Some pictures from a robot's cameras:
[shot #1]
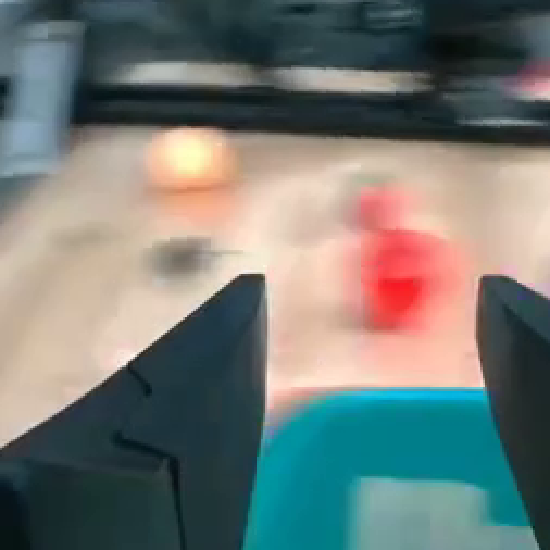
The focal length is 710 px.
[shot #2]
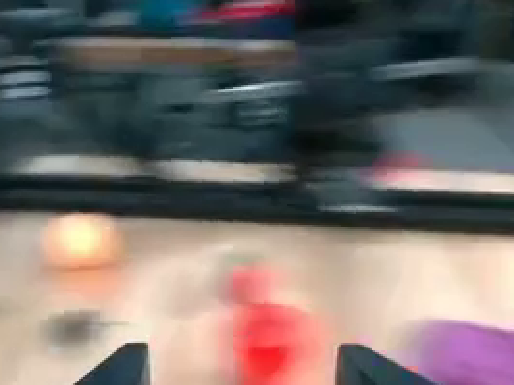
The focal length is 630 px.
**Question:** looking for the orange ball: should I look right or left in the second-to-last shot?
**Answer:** left

